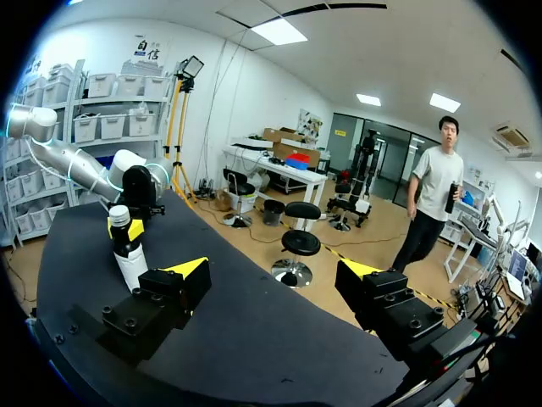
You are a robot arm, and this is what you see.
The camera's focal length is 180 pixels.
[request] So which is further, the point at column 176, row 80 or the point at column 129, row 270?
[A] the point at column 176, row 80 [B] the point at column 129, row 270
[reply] [A] the point at column 176, row 80
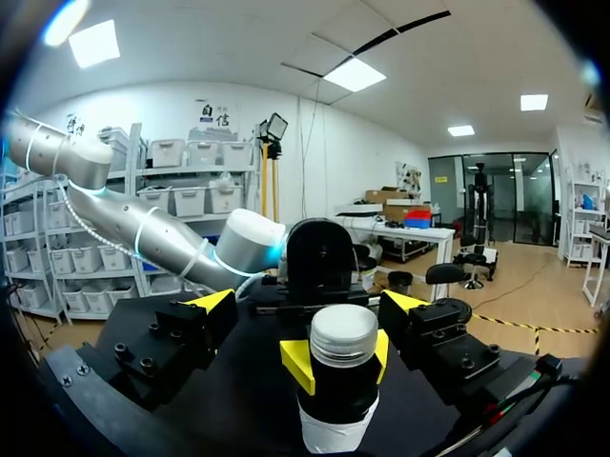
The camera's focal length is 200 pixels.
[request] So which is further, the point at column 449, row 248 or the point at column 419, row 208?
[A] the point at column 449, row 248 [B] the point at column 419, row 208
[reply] [B] the point at column 419, row 208
